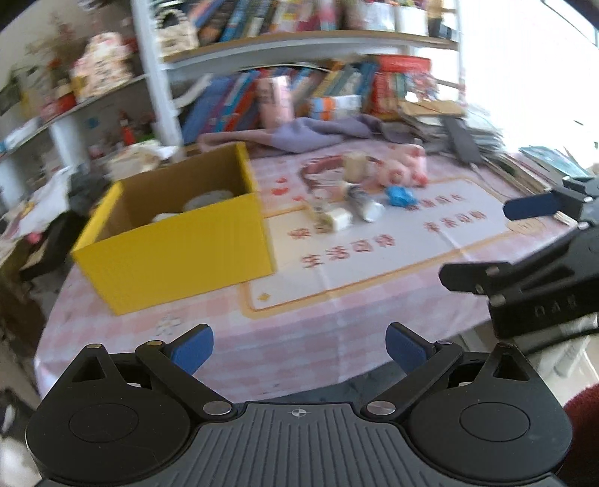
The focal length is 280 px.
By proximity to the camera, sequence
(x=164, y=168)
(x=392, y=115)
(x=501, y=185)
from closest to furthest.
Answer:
(x=164, y=168), (x=501, y=185), (x=392, y=115)

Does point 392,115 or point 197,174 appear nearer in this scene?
point 197,174

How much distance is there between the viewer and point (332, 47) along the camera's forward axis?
0.764 m

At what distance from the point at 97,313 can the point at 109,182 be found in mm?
512

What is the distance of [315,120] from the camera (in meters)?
0.684

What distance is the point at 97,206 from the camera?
1.702ft

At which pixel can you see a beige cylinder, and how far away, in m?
[354,167], 0.517 m

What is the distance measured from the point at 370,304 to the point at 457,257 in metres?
0.151

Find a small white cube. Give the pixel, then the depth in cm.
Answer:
(339,219), 40.2 cm

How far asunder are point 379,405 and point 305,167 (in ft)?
1.966

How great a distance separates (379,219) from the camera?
1.411ft

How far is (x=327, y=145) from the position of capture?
0.699m

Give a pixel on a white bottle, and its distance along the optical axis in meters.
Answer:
(362, 204), 0.417 meters

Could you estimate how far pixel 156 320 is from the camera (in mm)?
317

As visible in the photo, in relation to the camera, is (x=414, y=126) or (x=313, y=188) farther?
(x=414, y=126)

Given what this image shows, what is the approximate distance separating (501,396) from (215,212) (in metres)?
0.281

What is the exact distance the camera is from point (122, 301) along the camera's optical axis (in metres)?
0.313

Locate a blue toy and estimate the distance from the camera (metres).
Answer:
(401,196), 0.444 metres

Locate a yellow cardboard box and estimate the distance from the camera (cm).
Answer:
(176, 247), 29.1 cm

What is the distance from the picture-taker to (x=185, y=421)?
5.2 centimetres

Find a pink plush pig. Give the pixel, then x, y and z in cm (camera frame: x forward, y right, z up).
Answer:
(403, 171), at (46.6, 18.5, 15.9)

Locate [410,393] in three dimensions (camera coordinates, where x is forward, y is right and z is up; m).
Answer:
(0.064, 0.029, -0.036)

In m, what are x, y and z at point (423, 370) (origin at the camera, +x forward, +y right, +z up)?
(0.074, 0.037, -0.034)
